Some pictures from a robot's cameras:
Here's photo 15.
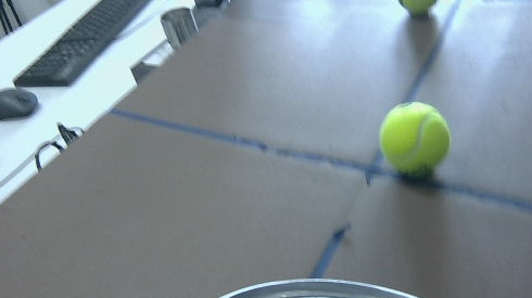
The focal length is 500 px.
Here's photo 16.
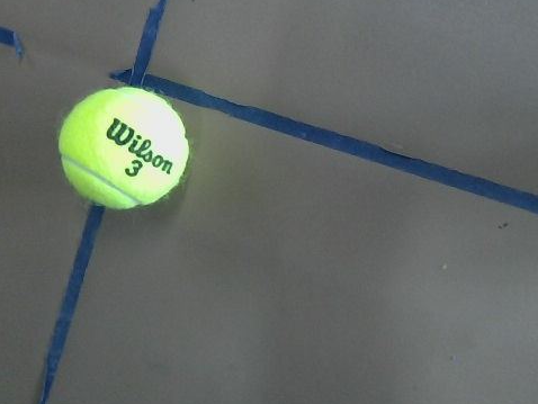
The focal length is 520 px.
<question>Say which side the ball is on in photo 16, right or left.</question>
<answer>Left</answer>
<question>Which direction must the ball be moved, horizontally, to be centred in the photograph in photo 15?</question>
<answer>Left</answer>
